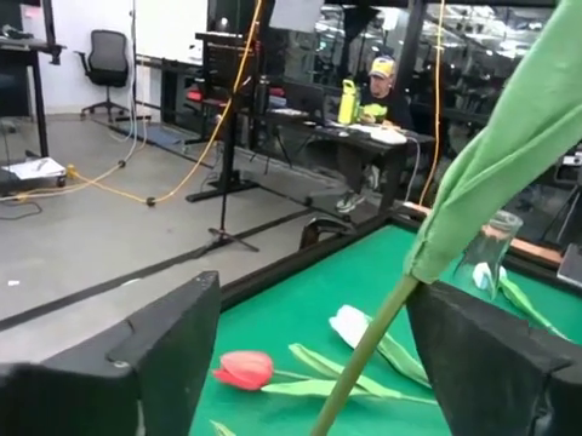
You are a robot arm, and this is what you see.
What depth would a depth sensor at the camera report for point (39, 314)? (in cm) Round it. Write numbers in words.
One hundred fifty-five centimetres
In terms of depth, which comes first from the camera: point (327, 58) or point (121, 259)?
Point (121, 259)
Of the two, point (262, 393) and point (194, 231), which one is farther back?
Point (194, 231)
